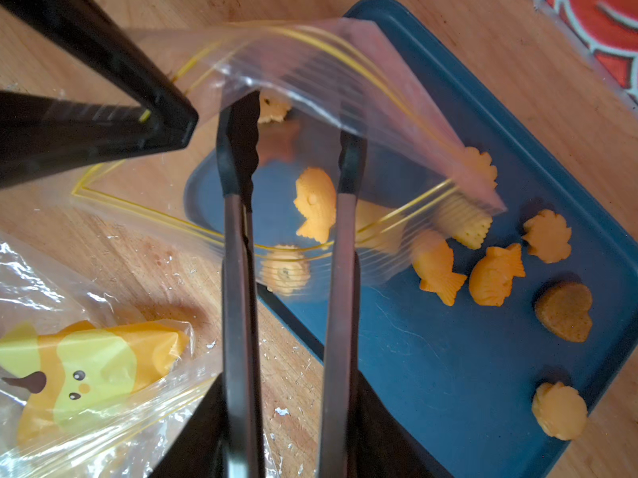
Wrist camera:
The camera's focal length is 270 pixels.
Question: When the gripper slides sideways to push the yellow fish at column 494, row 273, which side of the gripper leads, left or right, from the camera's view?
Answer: right

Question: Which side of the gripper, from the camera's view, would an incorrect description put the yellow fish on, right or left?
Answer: left

